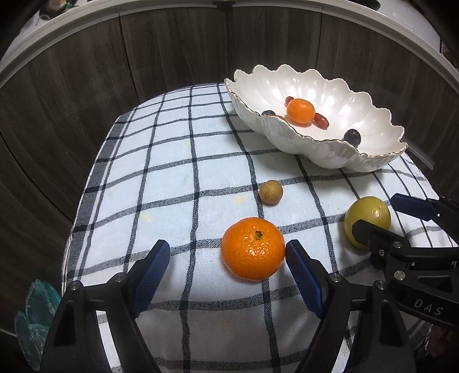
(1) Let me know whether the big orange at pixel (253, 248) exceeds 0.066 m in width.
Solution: Nope.
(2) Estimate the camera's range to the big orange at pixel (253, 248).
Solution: Approx. 0.106 m.
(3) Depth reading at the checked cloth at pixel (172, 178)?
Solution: Approx. 0.189 m.
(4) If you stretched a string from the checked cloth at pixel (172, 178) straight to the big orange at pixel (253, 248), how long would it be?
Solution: Approx. 0.125 m.
